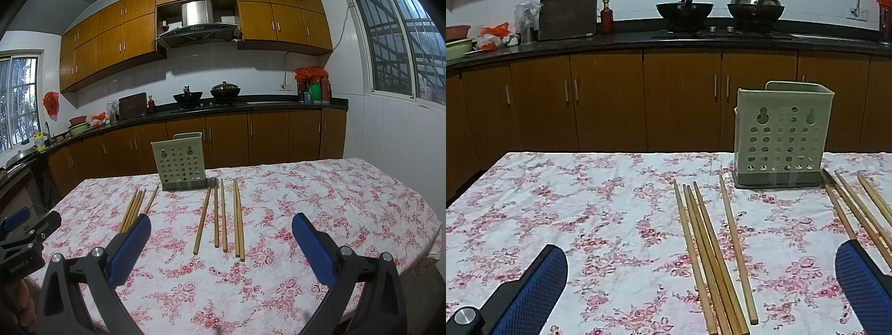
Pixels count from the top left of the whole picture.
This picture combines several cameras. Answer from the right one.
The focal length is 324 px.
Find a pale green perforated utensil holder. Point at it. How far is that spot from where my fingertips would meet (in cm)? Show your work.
Where the fingertips would meet: pixel (701, 237), depth ≈ 13.1 cm
Pale green perforated utensil holder: pixel (780, 133), depth ≈ 43.7 cm
Ahead = object depth - fingertip depth = 43.7 - 13.1 = 30.6 cm
Right of the fingertips ≈ 10.9 cm
Down from the fingertips ≈ -6.1 cm
Straight-line distance = √(ahead² + right² + down²) = √(30.6² + 10.9² + (-6.1)²) = 33.1 cm
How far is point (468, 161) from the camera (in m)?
1.621
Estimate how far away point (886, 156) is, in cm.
57.8
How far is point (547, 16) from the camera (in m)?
1.873
